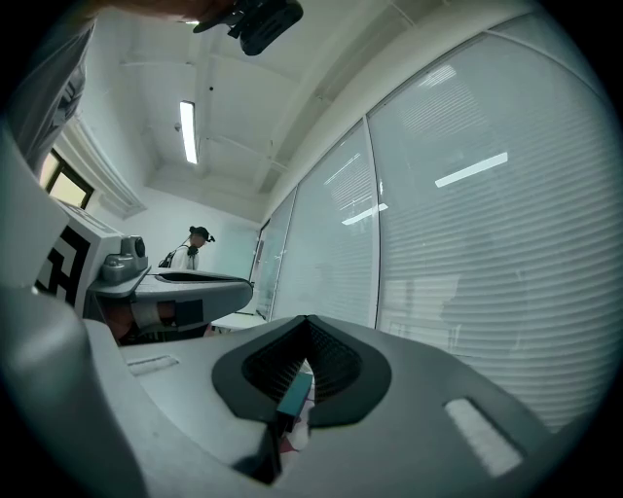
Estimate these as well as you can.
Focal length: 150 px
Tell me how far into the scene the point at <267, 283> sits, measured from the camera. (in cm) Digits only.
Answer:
169.8
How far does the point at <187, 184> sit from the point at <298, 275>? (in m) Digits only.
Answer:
3.600
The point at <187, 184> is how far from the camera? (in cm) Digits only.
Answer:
265.0
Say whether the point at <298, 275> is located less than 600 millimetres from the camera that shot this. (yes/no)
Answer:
No.
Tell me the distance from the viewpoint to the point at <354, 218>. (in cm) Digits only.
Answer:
70.2
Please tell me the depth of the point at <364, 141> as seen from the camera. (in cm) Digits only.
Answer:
77.2
